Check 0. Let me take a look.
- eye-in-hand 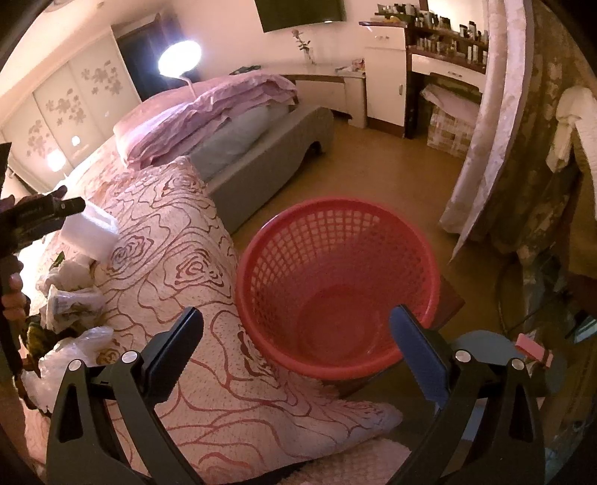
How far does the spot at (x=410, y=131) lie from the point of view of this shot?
Roughly 1276 millimetres from the viewpoint.

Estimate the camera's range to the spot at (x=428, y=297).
185 millimetres from the camera.

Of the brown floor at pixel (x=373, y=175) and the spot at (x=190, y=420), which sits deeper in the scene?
The brown floor at pixel (x=373, y=175), by depth.

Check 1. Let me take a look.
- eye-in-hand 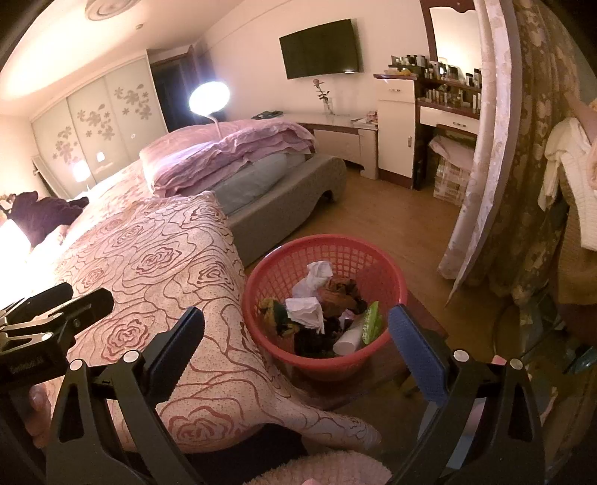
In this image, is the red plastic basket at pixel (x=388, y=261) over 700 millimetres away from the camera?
No

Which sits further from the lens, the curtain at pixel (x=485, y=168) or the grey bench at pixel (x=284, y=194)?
The grey bench.

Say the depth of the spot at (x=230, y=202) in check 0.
Looks like 938 millimetres.

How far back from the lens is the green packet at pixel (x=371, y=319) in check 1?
About 287 millimetres.

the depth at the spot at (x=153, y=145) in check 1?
Somewhere near 1636 millimetres.

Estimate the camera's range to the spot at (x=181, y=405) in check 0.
Depth: 120 millimetres.

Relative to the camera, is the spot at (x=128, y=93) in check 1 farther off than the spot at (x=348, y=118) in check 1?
Yes

